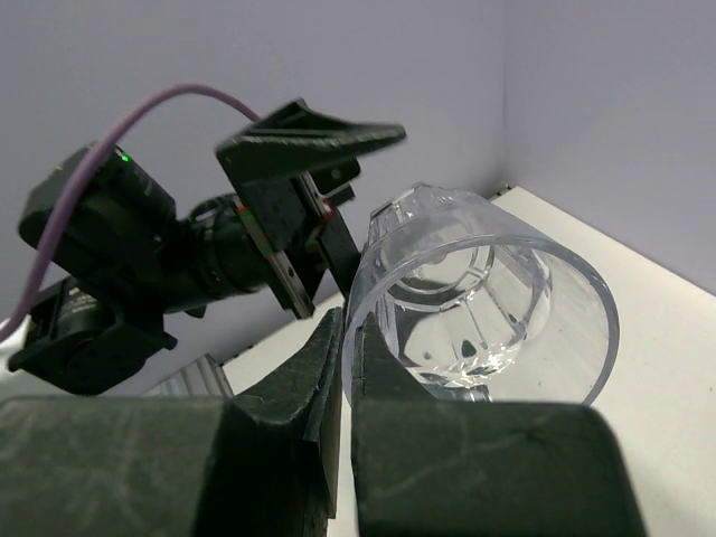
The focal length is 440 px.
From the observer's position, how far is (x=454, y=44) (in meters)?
0.72

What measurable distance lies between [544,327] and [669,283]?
2.190ft

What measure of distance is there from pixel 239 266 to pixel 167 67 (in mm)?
374

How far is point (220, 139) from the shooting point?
1.940ft

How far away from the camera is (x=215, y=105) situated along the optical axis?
0.56 m

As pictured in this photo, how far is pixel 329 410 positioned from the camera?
0.244ft

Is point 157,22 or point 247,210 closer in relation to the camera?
point 247,210

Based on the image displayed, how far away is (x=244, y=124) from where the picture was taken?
23.51 inches

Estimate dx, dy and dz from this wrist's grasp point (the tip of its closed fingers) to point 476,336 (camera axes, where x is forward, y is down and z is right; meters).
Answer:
(0.049, 0.013, 0.055)

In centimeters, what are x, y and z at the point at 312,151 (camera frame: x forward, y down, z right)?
(19.7, -5.1, -2.4)

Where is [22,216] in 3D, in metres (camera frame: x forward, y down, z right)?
(0.231, -0.026, -0.183)

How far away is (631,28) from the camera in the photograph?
1.897 feet

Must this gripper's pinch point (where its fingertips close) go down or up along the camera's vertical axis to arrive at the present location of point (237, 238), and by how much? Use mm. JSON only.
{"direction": "up", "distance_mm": 35}

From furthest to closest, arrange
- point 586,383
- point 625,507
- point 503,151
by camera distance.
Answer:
1. point 503,151
2. point 586,383
3. point 625,507

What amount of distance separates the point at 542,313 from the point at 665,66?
0.57 meters

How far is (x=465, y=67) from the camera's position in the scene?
75.6cm

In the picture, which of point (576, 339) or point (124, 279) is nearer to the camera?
point (576, 339)

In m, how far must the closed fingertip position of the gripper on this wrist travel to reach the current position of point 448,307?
0.07

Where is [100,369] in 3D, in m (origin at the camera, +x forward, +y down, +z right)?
(0.284, 0.068, -0.174)

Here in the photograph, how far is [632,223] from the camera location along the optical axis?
736 mm

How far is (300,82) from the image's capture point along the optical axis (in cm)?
61.0

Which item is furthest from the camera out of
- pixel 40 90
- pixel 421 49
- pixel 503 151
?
pixel 503 151

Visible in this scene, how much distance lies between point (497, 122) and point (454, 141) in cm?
11.2

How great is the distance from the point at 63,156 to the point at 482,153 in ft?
2.35

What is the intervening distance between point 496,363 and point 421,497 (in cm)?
17.0

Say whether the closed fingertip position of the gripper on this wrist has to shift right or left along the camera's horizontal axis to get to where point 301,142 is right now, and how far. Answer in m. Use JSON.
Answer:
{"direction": "left", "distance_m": 0.024}

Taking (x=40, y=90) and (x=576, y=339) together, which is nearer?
(x=576, y=339)
